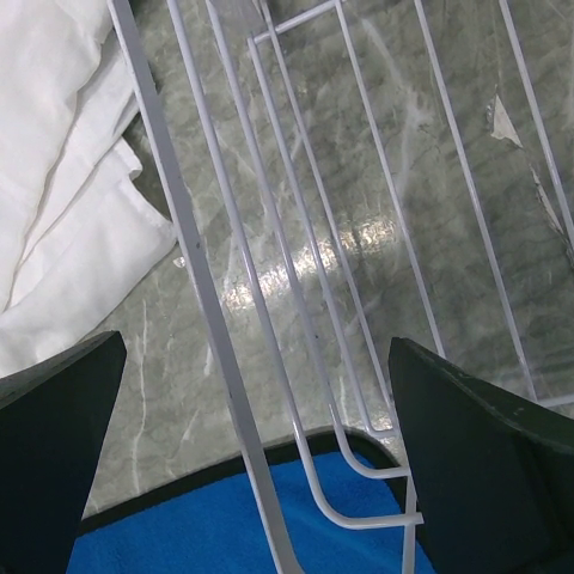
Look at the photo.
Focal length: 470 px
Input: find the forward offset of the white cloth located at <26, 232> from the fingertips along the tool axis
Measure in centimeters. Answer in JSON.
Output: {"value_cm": 12.3}
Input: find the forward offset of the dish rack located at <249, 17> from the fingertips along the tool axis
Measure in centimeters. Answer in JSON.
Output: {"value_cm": 17.9}
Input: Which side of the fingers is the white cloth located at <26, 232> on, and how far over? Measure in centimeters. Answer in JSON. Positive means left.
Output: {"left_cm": 14.5}
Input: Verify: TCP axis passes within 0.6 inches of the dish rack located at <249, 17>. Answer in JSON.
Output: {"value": false}
